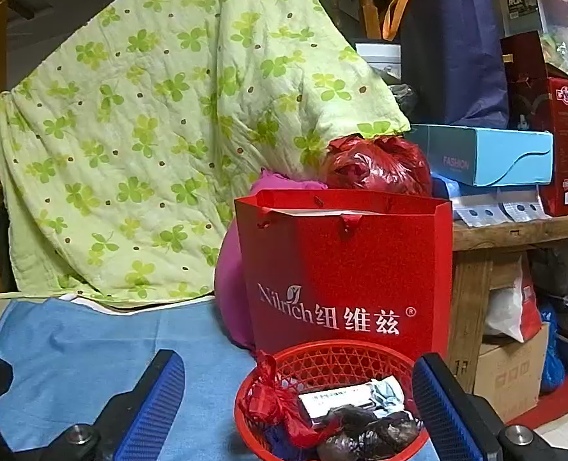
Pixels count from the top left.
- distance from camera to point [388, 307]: 514 millimeters
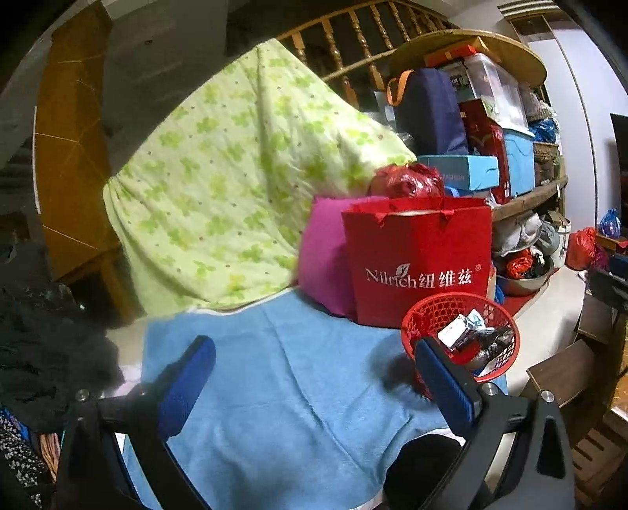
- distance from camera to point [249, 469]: 325 millimeters
